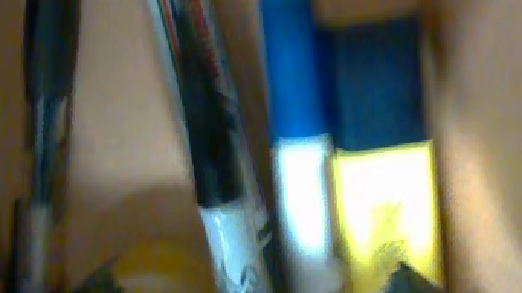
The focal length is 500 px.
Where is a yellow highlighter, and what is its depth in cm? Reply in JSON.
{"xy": [388, 212], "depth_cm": 12.9}
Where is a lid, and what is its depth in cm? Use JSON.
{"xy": [289, 29], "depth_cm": 12.5}
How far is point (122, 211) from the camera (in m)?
0.14
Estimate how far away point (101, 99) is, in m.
0.14
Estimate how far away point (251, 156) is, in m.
0.14
